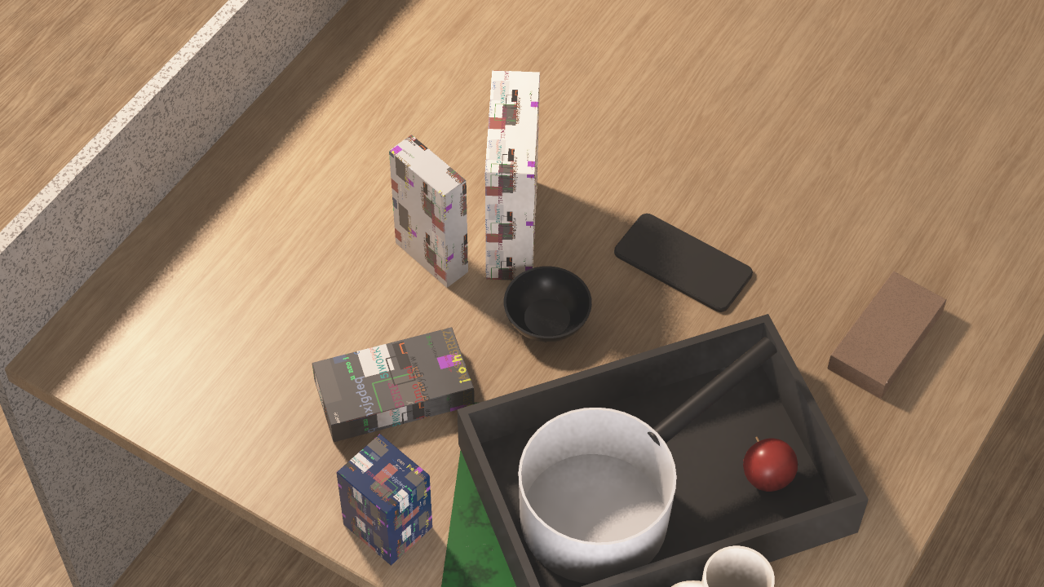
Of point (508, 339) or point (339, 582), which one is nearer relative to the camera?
point (508, 339)

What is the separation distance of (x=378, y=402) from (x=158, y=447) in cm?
25.7

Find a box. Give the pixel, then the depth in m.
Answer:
[429,210], 2.237 m

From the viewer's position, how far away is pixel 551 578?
210.4cm

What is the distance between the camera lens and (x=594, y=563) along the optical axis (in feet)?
6.756

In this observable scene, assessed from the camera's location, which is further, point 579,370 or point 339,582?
point 339,582

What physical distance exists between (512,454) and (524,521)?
11.8cm

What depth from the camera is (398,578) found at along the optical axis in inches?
82.91

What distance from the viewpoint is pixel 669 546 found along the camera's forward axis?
83.78 inches

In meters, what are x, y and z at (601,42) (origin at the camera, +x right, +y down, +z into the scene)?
(0.106, -0.334, 2.566)

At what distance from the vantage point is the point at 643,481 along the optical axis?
2.171 metres

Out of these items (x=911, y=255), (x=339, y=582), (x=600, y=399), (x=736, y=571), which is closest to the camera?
(x=736, y=571)

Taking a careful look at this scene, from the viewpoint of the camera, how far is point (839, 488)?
213.2cm

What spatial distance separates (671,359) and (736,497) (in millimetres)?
174

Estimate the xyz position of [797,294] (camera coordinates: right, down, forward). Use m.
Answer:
(0.333, 0.001, 2.331)

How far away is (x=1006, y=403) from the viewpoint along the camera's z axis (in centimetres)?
225.0

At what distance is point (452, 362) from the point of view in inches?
87.56

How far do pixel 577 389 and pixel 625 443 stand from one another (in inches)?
3.30
